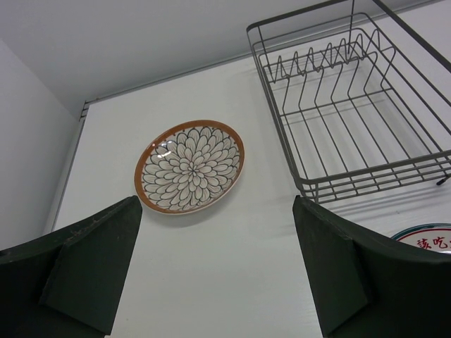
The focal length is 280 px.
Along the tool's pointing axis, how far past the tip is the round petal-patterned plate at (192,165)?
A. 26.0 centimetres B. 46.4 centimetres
A
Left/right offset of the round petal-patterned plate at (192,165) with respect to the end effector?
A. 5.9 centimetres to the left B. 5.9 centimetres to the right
A
